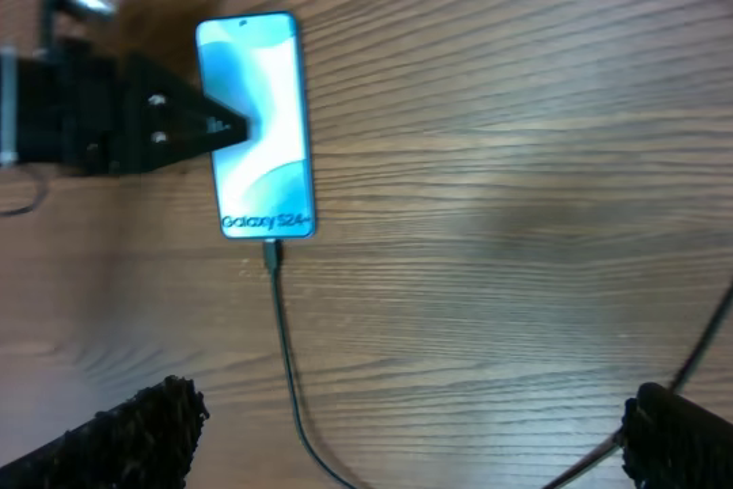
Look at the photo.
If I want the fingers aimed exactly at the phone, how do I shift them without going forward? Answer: 120 millimetres left; 64 millimetres up
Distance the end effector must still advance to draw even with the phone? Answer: 261 millimetres
